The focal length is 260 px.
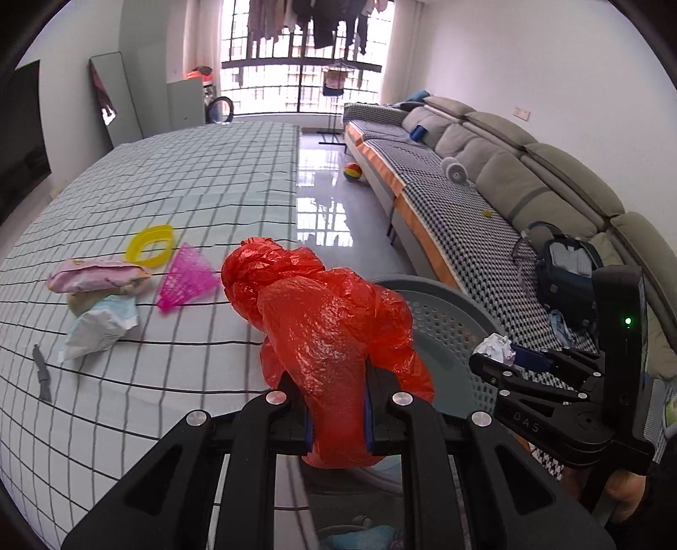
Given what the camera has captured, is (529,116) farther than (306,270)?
Yes

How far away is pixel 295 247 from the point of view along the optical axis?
11.90 inches

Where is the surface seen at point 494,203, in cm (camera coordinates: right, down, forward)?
(85.3, -43.0, 118.2)

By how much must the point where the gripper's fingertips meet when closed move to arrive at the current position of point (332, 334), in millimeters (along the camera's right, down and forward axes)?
(-2, -13, -27)

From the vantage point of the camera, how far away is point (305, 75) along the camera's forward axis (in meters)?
2.84

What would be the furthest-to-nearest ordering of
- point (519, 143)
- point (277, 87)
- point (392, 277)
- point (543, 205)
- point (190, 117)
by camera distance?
point (277, 87) → point (190, 117) → point (519, 143) → point (543, 205) → point (392, 277)

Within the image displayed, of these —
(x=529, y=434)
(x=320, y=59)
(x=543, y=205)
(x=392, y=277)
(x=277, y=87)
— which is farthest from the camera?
(x=277, y=87)

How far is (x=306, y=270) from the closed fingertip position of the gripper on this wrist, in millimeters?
47

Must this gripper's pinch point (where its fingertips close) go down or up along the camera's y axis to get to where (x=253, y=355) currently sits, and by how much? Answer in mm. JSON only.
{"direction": "down", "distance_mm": 28}

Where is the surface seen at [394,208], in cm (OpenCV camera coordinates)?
(31.3, -40.7, 137.7)

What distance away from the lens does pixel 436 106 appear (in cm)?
201.4

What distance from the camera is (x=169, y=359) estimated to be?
0.19 metres

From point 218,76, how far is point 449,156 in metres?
3.08

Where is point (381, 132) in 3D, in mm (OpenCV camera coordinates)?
(372, -1301, 1966)

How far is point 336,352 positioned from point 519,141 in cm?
183.4

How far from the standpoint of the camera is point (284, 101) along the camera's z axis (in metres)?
3.07

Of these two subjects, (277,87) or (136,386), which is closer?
(136,386)

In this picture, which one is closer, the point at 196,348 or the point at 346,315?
the point at 346,315

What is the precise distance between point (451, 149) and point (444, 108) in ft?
2.23

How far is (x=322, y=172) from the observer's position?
2.26 metres

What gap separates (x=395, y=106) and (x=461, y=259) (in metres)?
2.56

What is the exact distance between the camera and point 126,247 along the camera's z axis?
0.845 ft

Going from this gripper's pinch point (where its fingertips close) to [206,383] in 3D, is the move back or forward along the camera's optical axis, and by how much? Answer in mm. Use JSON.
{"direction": "forward", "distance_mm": 52}

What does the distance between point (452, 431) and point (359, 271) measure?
4.383 ft

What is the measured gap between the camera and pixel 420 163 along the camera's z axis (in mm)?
1466

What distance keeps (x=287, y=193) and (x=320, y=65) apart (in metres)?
3.70

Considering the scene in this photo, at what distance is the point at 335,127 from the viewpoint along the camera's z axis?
10.701ft
